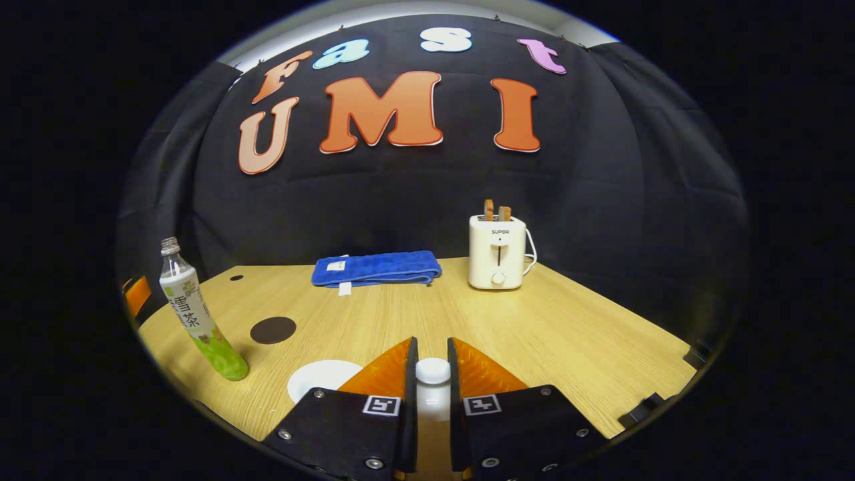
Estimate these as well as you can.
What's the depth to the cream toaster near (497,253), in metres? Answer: about 0.441 metres
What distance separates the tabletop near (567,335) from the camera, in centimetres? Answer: about 25.2 centimetres
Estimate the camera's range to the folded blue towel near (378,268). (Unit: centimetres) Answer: about 60.1 centimetres
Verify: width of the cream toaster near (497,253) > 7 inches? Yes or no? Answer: no
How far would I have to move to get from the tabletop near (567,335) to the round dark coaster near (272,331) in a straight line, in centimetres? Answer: about 50.0 centimetres
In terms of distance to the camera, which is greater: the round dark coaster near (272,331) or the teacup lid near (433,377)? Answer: the round dark coaster
